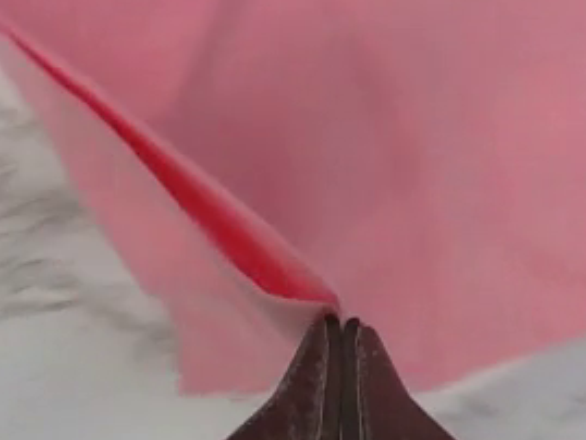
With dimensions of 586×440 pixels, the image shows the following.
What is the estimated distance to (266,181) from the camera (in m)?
0.230

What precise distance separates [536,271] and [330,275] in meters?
0.073

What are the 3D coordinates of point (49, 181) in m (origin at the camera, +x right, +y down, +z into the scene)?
(-0.059, -0.009, 0.212)

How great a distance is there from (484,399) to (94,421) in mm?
126

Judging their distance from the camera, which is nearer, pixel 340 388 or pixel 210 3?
pixel 340 388

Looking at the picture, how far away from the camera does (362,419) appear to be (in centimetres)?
9.9

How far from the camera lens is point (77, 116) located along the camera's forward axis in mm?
206

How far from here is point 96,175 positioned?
0.213 m

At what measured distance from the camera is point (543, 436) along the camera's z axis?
0.296m

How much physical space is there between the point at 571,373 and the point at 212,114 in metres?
0.160

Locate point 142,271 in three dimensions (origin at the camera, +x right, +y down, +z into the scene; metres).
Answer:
(-0.039, 0.013, 0.226)

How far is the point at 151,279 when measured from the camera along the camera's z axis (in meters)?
0.228

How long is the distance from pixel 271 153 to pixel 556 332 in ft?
0.402

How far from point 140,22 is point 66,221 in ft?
0.172

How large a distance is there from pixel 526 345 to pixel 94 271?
143 millimetres

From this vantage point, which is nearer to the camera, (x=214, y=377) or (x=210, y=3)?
(x=210, y=3)

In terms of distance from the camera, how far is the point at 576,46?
0.817 feet

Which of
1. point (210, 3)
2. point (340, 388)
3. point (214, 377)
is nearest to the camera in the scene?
point (340, 388)

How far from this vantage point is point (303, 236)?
0.238m

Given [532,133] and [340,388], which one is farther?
[532,133]

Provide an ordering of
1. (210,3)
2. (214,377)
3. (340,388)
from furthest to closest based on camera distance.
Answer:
(214,377), (210,3), (340,388)

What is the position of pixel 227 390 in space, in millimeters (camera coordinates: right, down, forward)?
(-18, 49, 245)

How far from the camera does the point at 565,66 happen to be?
25.0 cm
